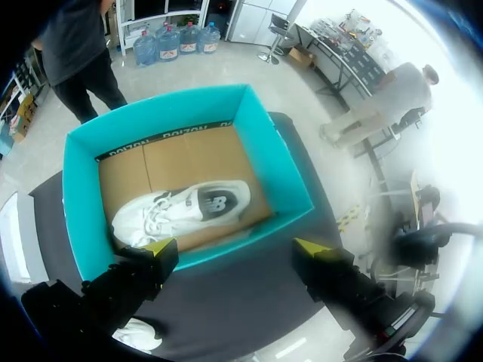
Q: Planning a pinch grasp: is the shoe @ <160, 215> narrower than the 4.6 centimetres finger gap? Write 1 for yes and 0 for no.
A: 0
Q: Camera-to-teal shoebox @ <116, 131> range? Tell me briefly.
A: Roughly 25.6 centimetres.
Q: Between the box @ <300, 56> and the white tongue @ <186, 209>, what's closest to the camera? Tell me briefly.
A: Going with the white tongue.
